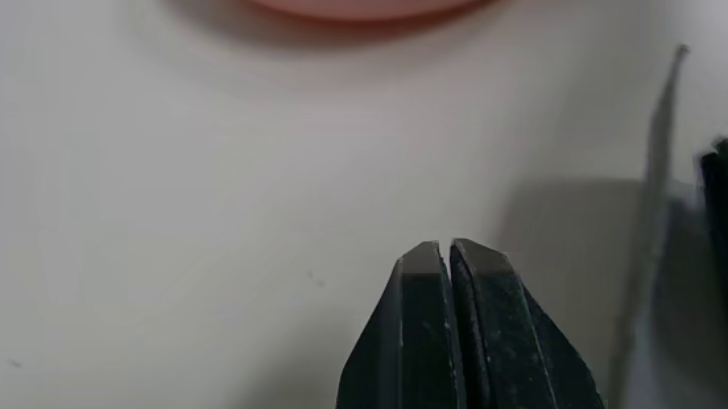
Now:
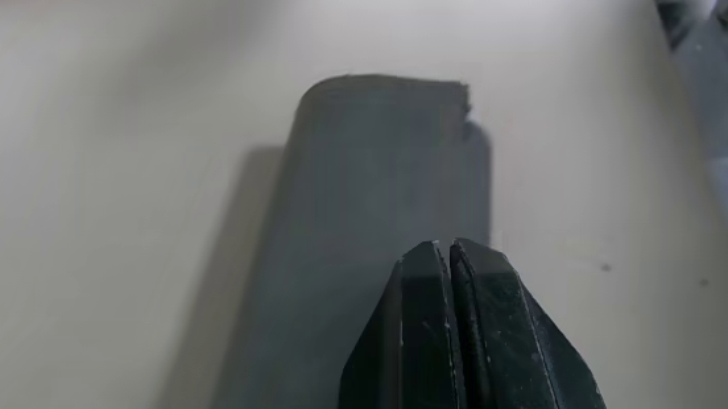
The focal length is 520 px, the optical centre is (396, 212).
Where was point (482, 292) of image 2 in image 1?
on the gripper
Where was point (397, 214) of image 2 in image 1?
out of view
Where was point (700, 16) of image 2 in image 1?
out of view
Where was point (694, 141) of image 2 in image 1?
out of view
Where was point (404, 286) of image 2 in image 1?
on the gripper
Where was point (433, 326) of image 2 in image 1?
on the gripper
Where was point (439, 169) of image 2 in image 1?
out of view
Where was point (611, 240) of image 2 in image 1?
out of view
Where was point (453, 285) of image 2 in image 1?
on the gripper
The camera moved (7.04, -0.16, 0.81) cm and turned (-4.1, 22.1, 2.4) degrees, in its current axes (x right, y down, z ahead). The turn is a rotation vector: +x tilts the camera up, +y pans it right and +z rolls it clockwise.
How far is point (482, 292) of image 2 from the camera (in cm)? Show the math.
Match in image 1: it moves with the camera, so can't triangulate
Depth by eye ≈ 7.1 cm
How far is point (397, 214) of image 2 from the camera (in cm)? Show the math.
Match in image 1: out of view, so can't triangulate
Depth by eye ≈ 12.3 cm
